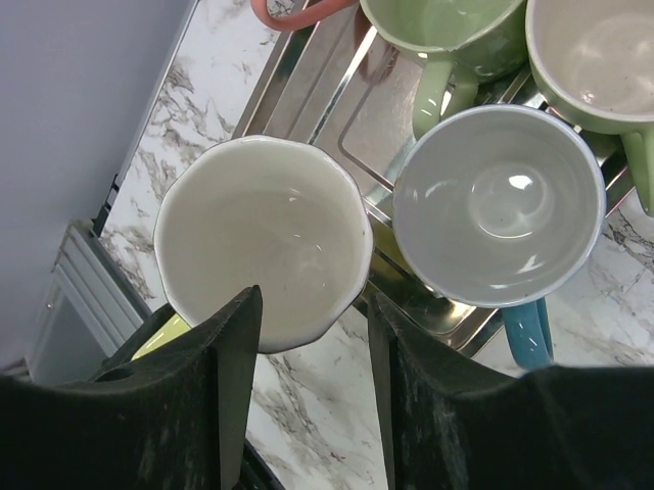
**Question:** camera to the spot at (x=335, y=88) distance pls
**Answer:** 30 centimeters

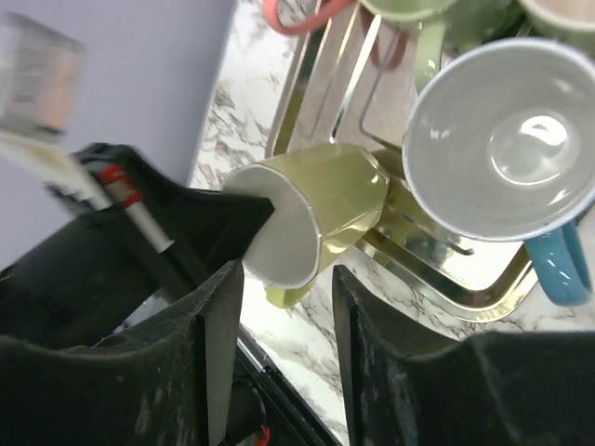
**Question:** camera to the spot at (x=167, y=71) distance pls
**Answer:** 43 centimeters

